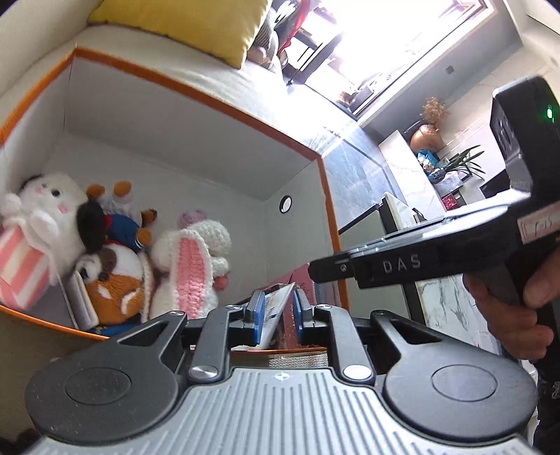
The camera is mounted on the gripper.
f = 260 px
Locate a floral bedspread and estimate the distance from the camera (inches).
No floral bedspread in this image.

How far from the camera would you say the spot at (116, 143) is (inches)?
8.5

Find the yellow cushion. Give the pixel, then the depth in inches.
(196, 25), 16.3 inches

